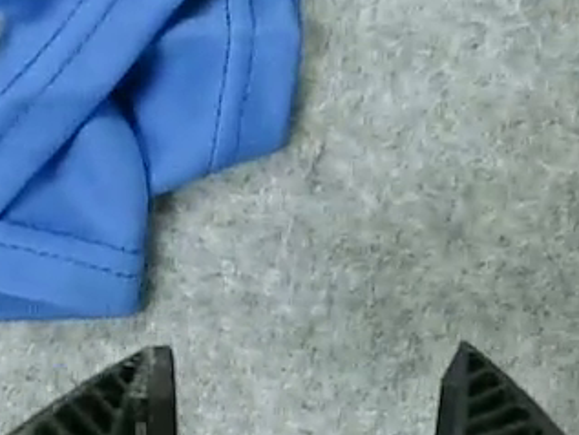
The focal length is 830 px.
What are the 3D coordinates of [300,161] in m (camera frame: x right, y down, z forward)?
(0.003, -0.013, 0.202)

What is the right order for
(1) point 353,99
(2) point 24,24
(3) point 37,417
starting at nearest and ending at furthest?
(3) point 37,417 → (2) point 24,24 → (1) point 353,99

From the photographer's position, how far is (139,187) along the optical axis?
0.587 feet

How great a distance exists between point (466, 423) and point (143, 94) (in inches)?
4.10

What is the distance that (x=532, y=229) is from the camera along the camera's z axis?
8.32 inches

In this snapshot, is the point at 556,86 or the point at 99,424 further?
the point at 556,86

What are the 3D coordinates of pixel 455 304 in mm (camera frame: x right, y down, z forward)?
(41, 21, 209)

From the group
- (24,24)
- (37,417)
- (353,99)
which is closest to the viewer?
(37,417)

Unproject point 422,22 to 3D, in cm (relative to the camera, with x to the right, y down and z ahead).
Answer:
(3.2, -4.7, 20.6)

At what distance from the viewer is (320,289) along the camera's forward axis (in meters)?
0.204

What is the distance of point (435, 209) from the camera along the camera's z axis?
0.682 ft

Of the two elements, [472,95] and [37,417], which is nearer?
[37,417]

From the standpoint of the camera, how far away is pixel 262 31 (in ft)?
0.598

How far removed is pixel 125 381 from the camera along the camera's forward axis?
122mm

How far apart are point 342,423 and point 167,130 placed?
0.084 m

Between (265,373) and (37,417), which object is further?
(265,373)

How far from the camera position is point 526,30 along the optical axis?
0.210 metres

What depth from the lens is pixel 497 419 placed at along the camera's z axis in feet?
0.370

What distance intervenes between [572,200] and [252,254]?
80mm

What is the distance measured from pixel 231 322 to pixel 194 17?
0.072 meters

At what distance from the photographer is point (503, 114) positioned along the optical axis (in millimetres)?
210

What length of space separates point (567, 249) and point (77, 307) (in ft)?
0.394
